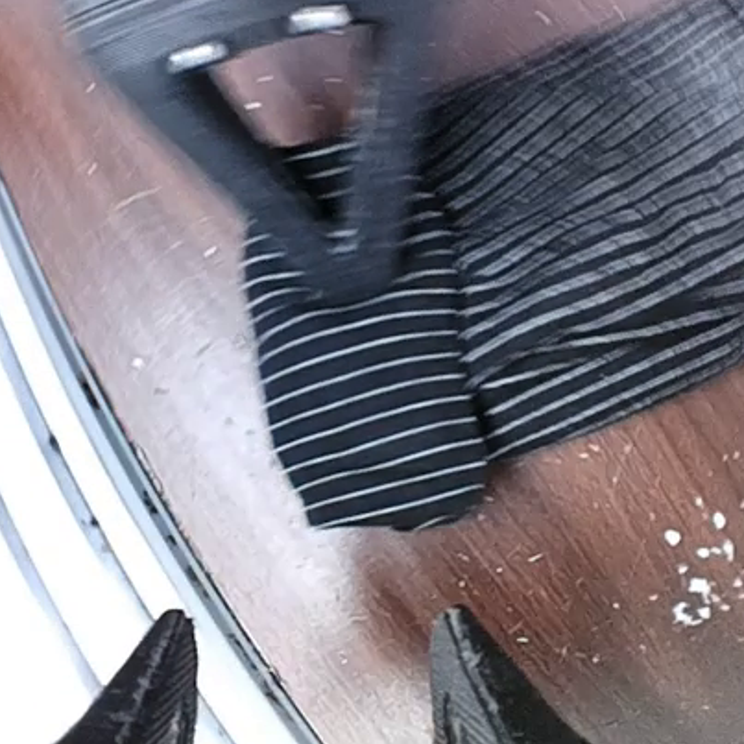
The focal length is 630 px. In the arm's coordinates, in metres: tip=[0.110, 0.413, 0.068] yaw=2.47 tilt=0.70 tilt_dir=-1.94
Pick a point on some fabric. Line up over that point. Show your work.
Fabric: pixel (650, 200)
Where the gripper would land: (369, 576)
Gap right in the image: about 0.070 m
Gap up in the image: about 0.080 m
Image right, in the arm's axes = (cos(yaw), sin(yaw)) = (cos(2.47), sin(2.47)) = (-0.783, 0.622)
Image up, in the arm's axes = (-sin(yaw), cos(yaw)) = (-0.622, -0.783)
Move = gap right * image right + gap up * image up = 0.070 * (-0.783, 0.622) + 0.080 * (-0.622, -0.783) = (-0.105, -0.019) m
Target = tip + move = (0.110, 0.413) + (-0.105, -0.019) = (0.005, 0.394) m
Distance to move = sqrt((-0.105)^2 + (-0.019)^2) = 0.107 m
Lined up already (within 0.02 m)? 0.107 >= 0.02, so no
